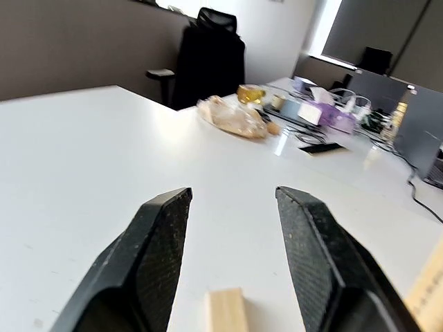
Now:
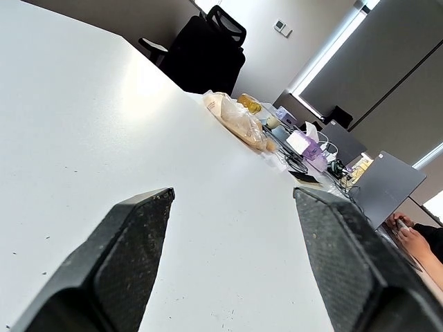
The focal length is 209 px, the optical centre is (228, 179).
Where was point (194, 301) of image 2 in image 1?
hidden
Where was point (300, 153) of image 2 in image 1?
[316, 123]
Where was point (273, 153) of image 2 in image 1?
[279, 135]
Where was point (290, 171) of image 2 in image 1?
[301, 148]
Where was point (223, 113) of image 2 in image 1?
[214, 118]
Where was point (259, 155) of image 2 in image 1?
[260, 144]
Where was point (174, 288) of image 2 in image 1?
hidden
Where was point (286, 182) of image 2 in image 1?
[293, 162]
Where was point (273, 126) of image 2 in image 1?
[280, 106]
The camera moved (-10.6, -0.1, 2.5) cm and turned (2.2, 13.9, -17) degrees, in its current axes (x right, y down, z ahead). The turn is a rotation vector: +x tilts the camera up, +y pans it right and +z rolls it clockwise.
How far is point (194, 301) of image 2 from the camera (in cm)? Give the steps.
Match in image 1: hidden, so can't triangulate
Depth by eye ≈ 15.3 cm
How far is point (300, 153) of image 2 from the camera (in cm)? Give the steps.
Match in image 1: (316, 123)
Lens distortion: small
With the camera's turn undone = (316, 123) rotated by (-2.2, -13.9, 17) degrees = (271, 154)
Disparity in x = 271 - 300 = -29 px
Pixels from centre = 271 - 228 = 43 px
Depth = (focal length × move right - pixels from centre × move ahead) / disparity = (209 × (-10.6) - 43 × 2.5) / (-29) = (-2215.4 - 107.5) / (-29) = -2322.9 / (-29) = 80.1 cm
